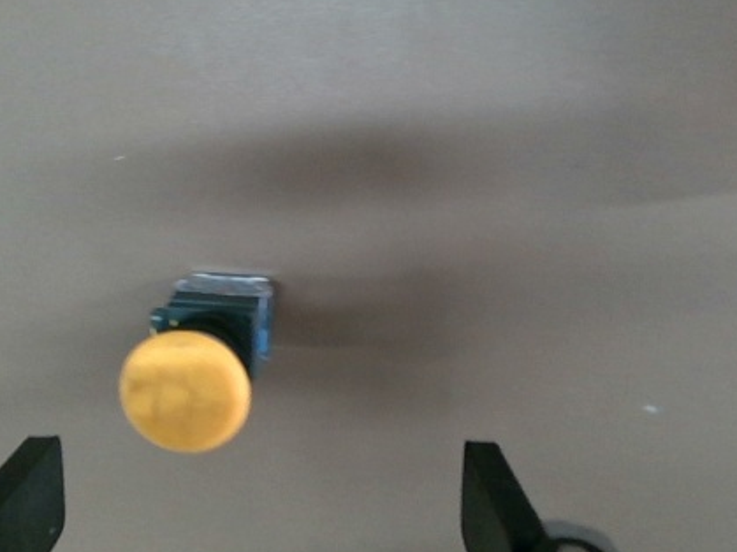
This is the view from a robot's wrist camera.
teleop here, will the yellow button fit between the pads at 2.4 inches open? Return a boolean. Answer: true
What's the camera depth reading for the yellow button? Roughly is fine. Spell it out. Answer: eight inches
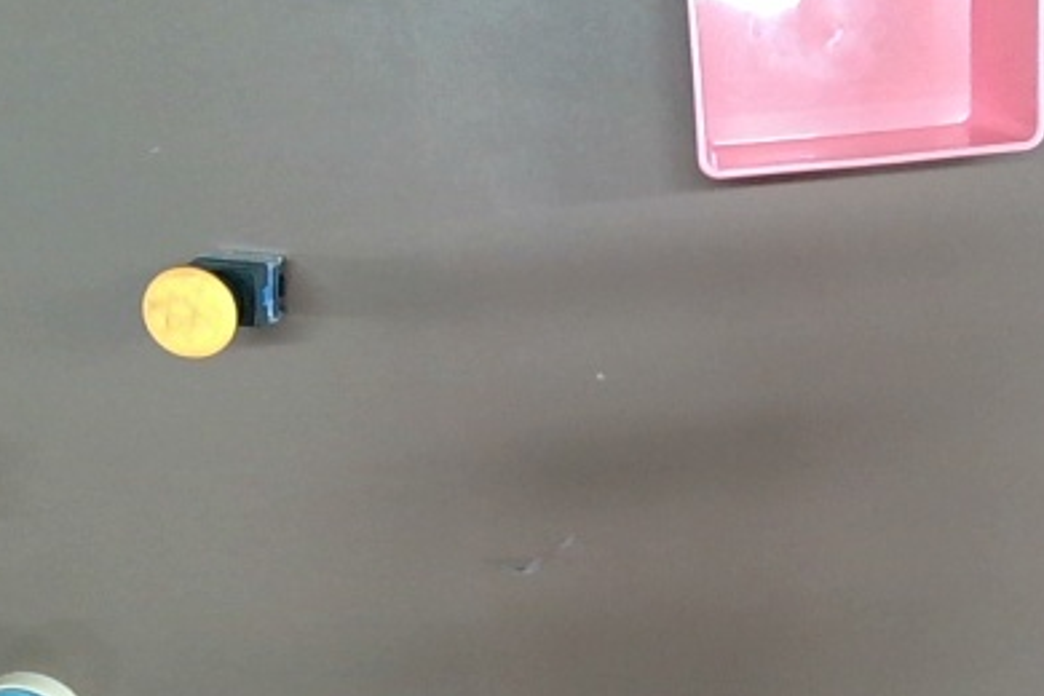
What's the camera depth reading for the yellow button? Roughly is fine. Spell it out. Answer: seventeen inches
